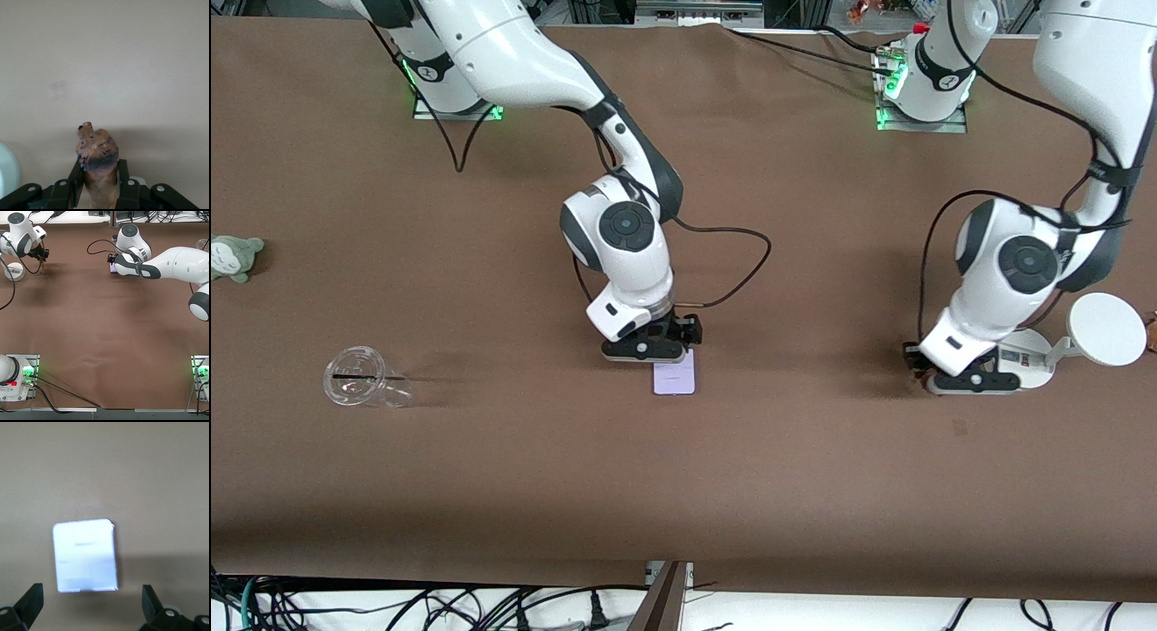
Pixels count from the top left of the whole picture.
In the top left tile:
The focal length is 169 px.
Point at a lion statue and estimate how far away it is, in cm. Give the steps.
Pixel: (97, 152)
Opposite edges: (81, 165), (117, 165)
Apparent size = 117 - 81 = 36 px
Real size ~ 3.0 cm
Depth = focal length * real size / apparent size = 169 * 3.0 / 36 = 14.1 cm
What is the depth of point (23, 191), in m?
0.10
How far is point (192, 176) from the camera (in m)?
0.23
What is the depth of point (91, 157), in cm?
12.8
